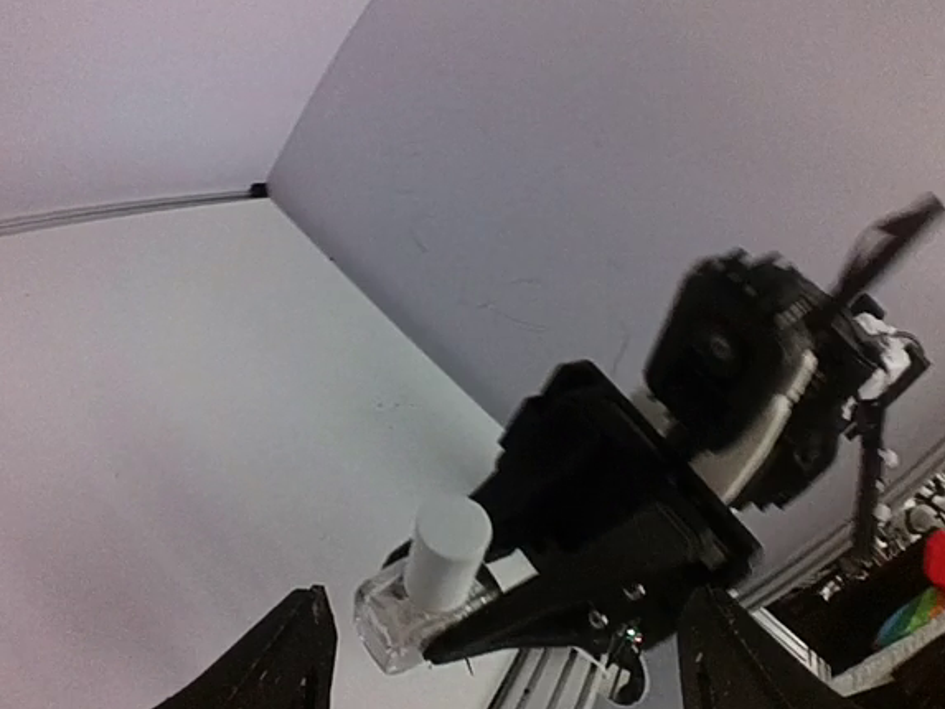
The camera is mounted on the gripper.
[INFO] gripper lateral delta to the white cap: 1.5 centimetres left
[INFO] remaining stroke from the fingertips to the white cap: 3.4 centimetres
